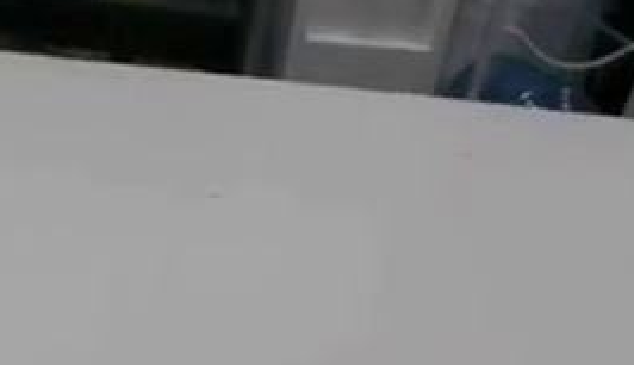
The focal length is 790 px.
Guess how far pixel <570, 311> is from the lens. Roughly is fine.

30cm

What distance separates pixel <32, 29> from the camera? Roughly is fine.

162cm

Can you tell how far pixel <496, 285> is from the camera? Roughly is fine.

31cm

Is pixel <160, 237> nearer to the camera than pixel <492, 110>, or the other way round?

Pixel <160, 237>

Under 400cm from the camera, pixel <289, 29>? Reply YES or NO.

YES

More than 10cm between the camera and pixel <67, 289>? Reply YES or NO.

YES

